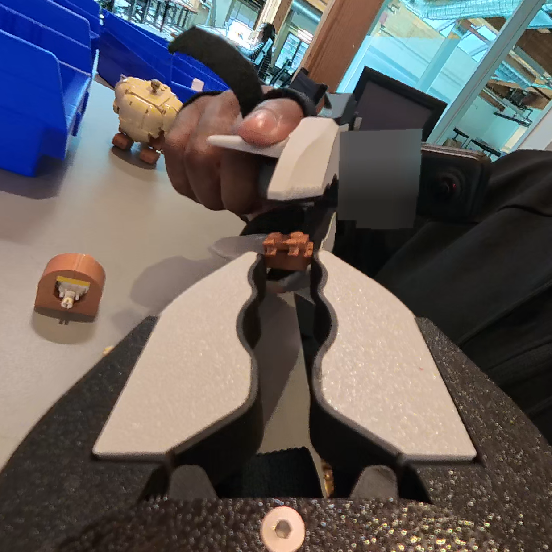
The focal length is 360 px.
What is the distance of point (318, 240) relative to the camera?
17.3 cm

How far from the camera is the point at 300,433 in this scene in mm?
227

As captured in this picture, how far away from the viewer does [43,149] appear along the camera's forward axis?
29.4 cm

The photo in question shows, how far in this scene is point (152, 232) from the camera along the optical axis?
33.1 cm

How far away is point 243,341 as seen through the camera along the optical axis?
8.6cm

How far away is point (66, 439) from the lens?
6.5 cm

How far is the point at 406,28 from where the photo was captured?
4.68 meters

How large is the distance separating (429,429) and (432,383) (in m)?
0.01

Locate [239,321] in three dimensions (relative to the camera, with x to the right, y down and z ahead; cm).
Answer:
(-0.9, 1.2, 9.3)

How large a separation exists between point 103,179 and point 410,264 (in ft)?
1.06

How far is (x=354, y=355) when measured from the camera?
81 millimetres

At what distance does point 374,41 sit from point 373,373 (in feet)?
19.05

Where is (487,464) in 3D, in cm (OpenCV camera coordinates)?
(3.6, 3.2, 5.9)

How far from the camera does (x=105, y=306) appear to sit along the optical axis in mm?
236

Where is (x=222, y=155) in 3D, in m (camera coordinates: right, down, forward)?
(-0.030, -0.069, 0.210)
